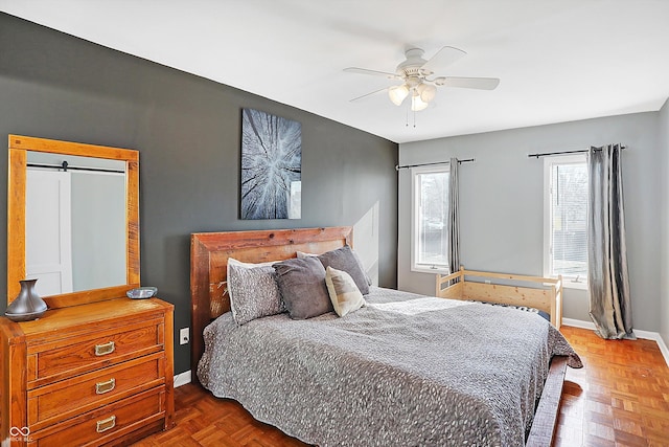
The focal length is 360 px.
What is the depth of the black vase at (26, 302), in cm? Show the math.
Edge pixels: (6, 310), (47, 309)
Real size: about 21.9 cm
Size in pixels = sqrt((47 - 6)^2 + (310 - 309)^2) = 41 px
Depth = focal length * real size / size in pixels = 360 * 21.9 / 41 = 192.3 cm
